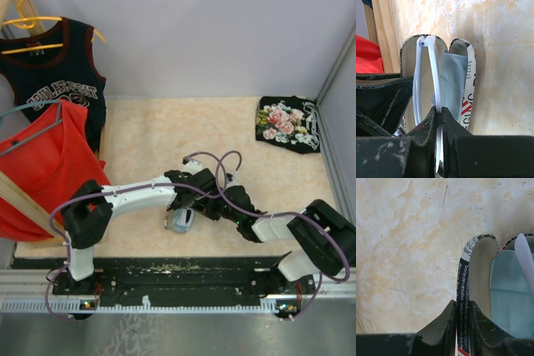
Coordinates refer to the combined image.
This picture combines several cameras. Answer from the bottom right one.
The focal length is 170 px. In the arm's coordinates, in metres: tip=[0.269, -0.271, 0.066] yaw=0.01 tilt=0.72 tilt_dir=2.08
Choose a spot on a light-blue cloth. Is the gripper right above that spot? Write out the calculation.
Light-blue cloth: at (511, 292)
Spot straight below the gripper: (481, 289)
Error right in the picture ≈ 0.036 m
Error up in the picture ≈ 0.010 m
Picture right, in the arm's axes = (cos(yaw), sin(yaw)) = (cos(0.01), sin(0.01)) = (1.000, 0.010)
Picture up, in the arm's axes = (-sin(yaw), cos(yaw)) = (-0.010, 1.000)
Move = error right × picture right + error up × picture up = 0.036 × (1.000, 0.010) + 0.010 × (-0.010, 1.000) = (0.036, 0.010) m
Target = tip + move = (0.269, -0.271) + (0.036, 0.010) = (0.305, -0.261) m
Length of the move = √(0.036² + 0.010²) = 0.037 m
Lined up (within 0.02 m)? 0.037 ≥ 0.02, so no
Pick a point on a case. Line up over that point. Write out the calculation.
Case: at (466, 270)
Spot straight below the gripper: (481, 289)
Error right in the picture ≈ 0.011 m, ignoring height (the point only appears left of the landing spot because of the viewpoint)
Error up in the picture ≈ 0.036 m
Picture right, in the arm's axes = (cos(yaw), sin(yaw)) = (cos(0.01), sin(0.01)) = (1.000, 0.010)
Picture up, in the arm's axes = (-sin(yaw), cos(yaw)) = (-0.010, 1.000)
Move = error right × picture right + error up × picture up = 0.011 × (1.000, 0.010) + 0.036 × (-0.010, 1.000) = (0.011, 0.036) m
Target = tip + move = (0.269, -0.271) + (0.011, 0.036) = (0.280, -0.235) m
Length of the move = √(0.011² + 0.036²) = 0.038 m
Lined up before moving (within 0.02 m)? 0.038 ≥ 0.02, so no
